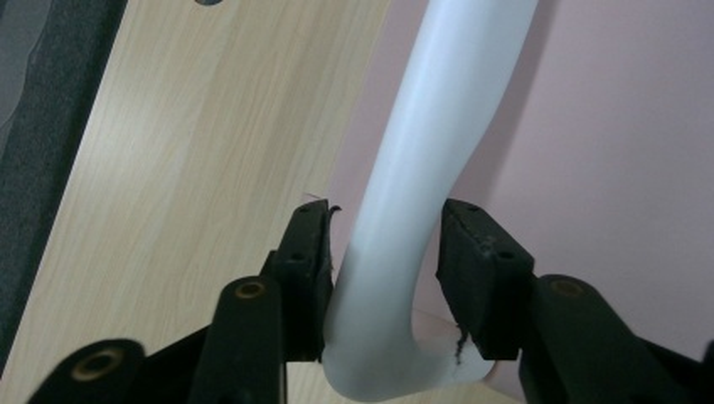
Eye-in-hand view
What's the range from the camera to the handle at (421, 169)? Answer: 8.6cm
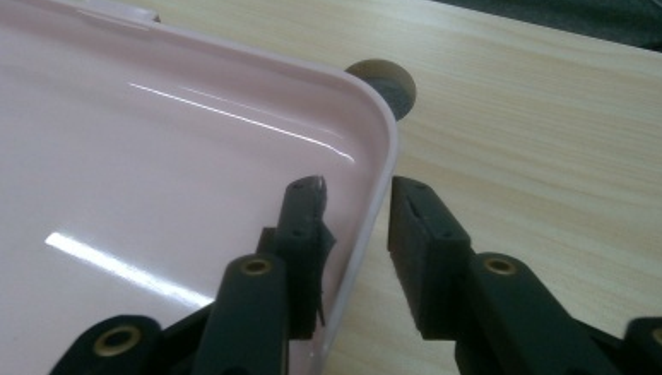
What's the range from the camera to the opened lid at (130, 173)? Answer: 17.8cm
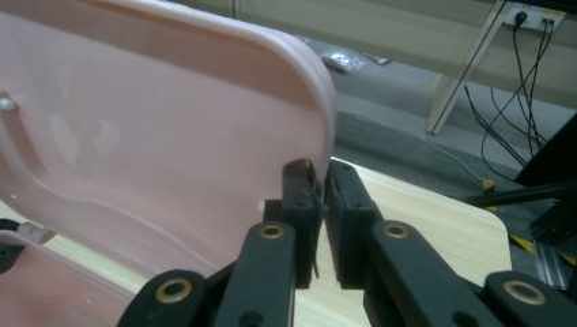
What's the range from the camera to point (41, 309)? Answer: 25.6cm
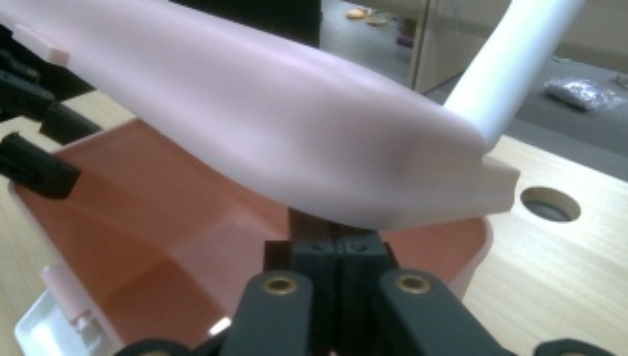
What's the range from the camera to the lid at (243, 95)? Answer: 8.1cm
